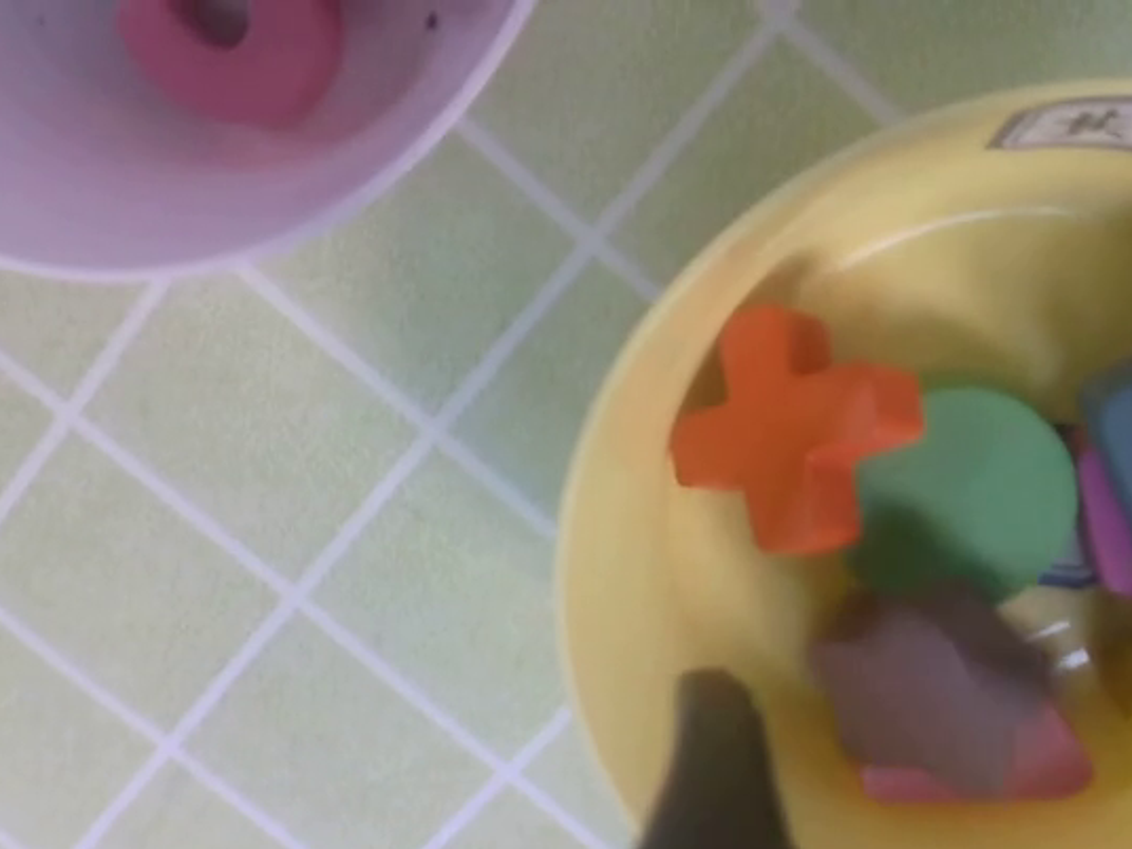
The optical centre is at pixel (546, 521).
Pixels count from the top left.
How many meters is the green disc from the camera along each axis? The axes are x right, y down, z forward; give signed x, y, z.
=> 0.062, -0.002, 0.187
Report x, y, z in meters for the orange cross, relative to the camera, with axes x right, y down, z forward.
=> 0.036, -0.015, 0.180
